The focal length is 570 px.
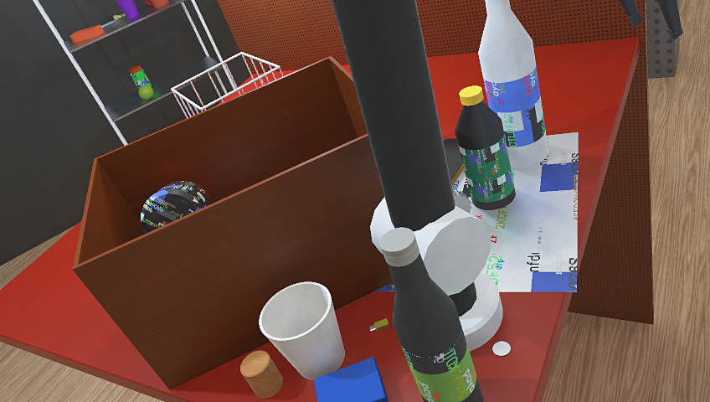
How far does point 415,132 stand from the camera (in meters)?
0.51

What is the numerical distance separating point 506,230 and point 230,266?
14.71 inches

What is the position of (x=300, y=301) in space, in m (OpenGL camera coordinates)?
(-0.066, -0.123, -0.698)

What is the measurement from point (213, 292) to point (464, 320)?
300mm

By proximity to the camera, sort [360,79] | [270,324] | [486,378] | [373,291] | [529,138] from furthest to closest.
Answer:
[529,138] > [373,291] > [270,324] > [486,378] > [360,79]

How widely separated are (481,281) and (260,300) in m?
0.27

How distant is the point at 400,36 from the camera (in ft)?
1.54

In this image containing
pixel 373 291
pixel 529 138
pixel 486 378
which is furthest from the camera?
pixel 529 138

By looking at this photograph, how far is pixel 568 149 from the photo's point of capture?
886mm

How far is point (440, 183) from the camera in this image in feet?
1.81

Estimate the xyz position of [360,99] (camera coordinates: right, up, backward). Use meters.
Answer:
(0.005, 0.093, -0.517)

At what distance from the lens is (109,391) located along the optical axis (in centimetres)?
202.1

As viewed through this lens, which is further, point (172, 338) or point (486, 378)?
point (172, 338)

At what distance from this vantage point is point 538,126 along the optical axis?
33.51 inches

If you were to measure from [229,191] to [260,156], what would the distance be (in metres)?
0.08

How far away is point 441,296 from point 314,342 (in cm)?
19.3

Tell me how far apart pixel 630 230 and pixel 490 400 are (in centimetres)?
98.5

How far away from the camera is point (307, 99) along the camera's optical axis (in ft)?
3.03

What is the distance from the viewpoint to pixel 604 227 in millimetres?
1430

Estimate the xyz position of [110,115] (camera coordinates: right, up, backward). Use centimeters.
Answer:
(-105.9, 37.1, -245.5)

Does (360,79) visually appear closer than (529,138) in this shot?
Yes

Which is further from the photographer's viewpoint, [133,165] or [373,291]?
[133,165]

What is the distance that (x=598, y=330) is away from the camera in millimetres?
1600
